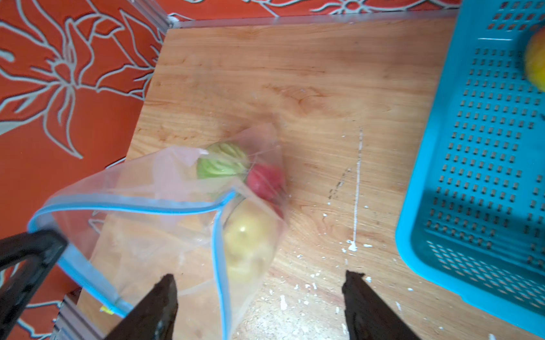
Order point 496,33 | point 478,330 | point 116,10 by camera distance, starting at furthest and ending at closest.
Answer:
point 116,10, point 496,33, point 478,330

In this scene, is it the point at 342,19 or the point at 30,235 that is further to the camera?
the point at 342,19

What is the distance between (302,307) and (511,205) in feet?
0.999

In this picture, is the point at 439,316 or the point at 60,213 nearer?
the point at 60,213

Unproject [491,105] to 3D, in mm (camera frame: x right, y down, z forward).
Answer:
(298, -84, 310)

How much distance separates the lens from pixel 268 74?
442mm

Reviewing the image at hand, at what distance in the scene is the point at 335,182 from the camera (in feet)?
1.201

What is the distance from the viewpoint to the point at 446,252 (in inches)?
10.90

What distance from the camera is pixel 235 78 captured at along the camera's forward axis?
468mm

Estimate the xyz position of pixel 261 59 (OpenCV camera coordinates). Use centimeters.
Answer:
(-2.6, -22.2, 45.4)

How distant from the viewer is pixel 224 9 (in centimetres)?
49.9

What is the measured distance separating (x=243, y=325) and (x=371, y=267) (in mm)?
230

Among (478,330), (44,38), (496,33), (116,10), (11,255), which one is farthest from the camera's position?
(116,10)

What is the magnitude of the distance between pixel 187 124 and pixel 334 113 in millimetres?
329

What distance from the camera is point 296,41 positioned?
43.2cm

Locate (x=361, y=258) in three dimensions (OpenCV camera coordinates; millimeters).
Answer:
(132, 122, 337)

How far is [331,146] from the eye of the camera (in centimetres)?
37.8

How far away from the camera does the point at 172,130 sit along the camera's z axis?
1.670 ft

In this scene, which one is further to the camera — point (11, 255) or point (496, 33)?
point (496, 33)

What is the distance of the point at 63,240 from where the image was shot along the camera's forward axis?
134mm

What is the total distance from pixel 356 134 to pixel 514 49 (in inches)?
8.82

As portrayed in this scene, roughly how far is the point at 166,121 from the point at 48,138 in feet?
0.787

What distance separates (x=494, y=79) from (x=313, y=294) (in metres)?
0.388
